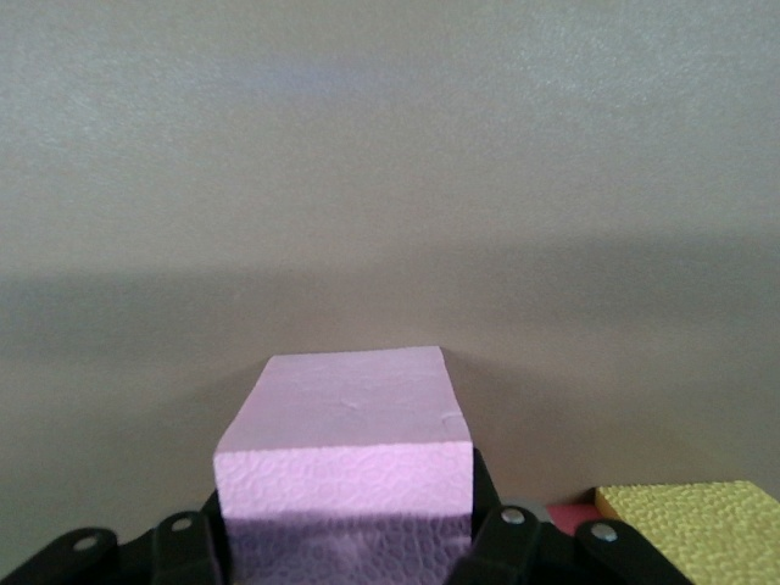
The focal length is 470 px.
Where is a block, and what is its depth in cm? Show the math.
Location: (345, 466)
Edge pixels: (215, 466), (472, 466)
Size in the image = 472 − 215 = 257 px
Real size ≈ 6.1 cm
Depth = focal length × real size / size in the image = 470 × 6.1 / 257 = 11.2 cm
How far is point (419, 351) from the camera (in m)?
0.163
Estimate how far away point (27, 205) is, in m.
0.155
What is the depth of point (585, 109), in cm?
14.9
